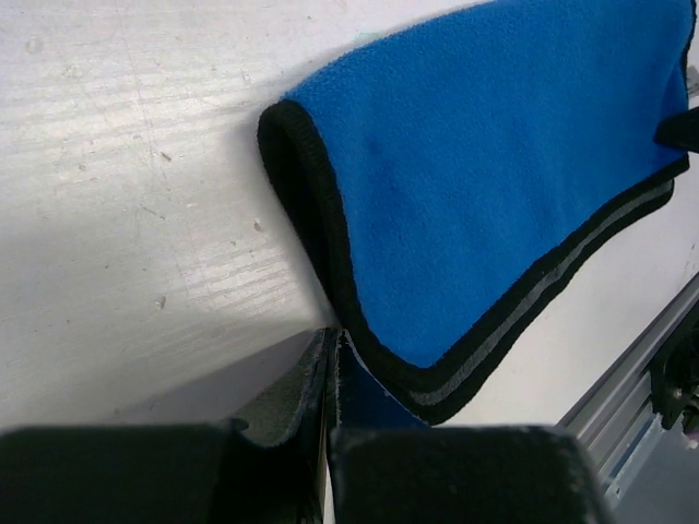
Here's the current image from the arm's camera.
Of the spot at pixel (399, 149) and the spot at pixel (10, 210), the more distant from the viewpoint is the spot at pixel (399, 149).
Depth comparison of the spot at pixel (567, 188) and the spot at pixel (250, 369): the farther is the spot at pixel (567, 188).
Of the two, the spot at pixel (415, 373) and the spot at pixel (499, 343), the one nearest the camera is the spot at pixel (415, 373).
